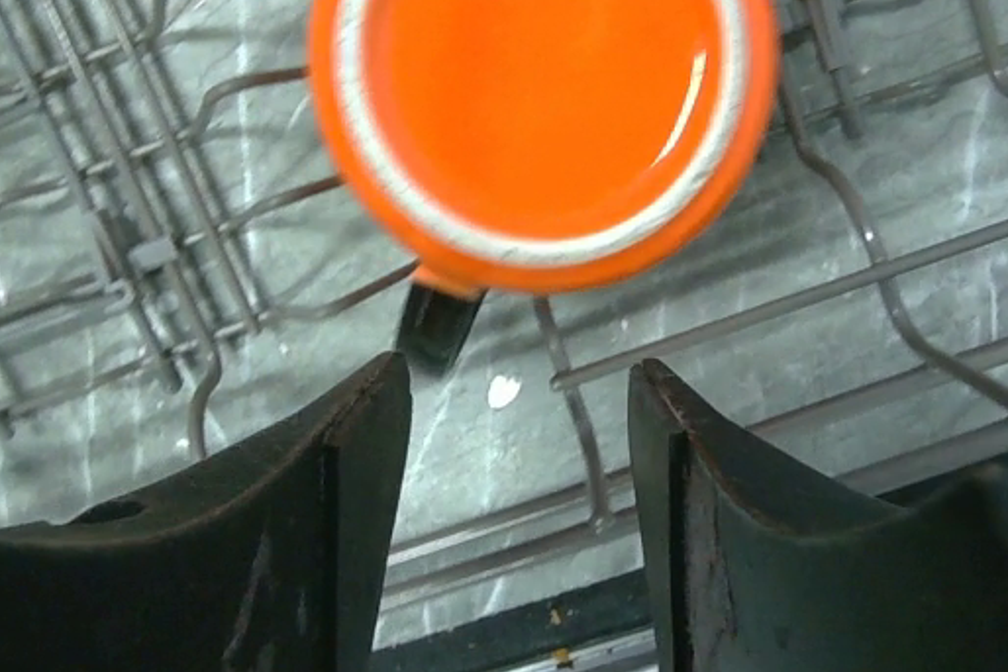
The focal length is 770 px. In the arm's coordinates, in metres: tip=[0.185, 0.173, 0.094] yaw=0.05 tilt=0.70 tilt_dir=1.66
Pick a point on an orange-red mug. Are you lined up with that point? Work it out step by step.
Orange-red mug: pixel (544, 28)
Where the gripper would land if it went straight down: (547, 285)
Error right in the picture ≈ 0.002 m
Error up in the picture ≈ 0.062 m
Picture right, in the arm's axes = (cos(yaw), sin(yaw)) = (cos(0.05), sin(0.05)) = (0.999, 0.050)
Picture up, in the arm's axes = (-sin(yaw), cos(yaw)) = (-0.050, 0.999)
Move = error right · picture right + error up · picture up = 0.002 · (0.999, 0.050) + 0.062 · (-0.050, 0.999) = (-0.001, 0.062) m
Goal = tip + move = (0.185, 0.173) + (-0.001, 0.062) = (0.184, 0.235) m
Distance to move = √((-0.001)² + 0.062²) = 0.062 m
Lined up (within 0.02 m)? 0.062 ≥ 0.02, so no
